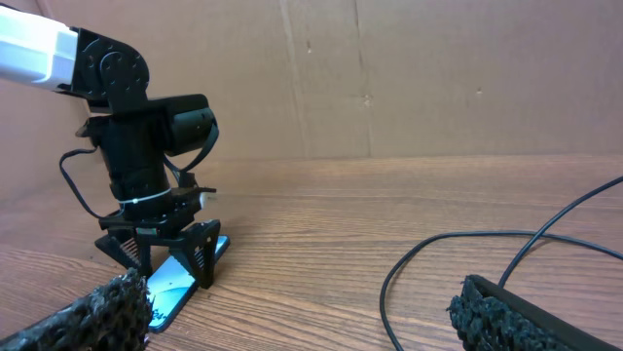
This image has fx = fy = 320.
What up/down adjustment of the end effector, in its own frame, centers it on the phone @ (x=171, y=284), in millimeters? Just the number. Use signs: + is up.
-200

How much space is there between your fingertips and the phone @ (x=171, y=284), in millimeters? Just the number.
332

